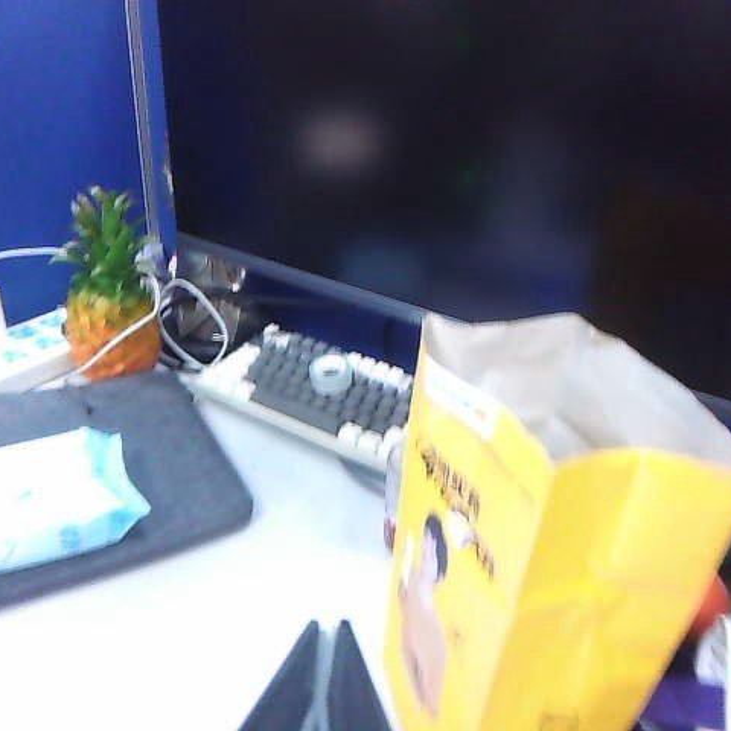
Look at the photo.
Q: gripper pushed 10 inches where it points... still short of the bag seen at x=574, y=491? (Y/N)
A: N.
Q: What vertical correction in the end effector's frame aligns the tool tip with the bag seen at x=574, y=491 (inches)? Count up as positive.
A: -4.5
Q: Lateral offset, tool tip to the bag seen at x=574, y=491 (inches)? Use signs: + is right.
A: 3.2
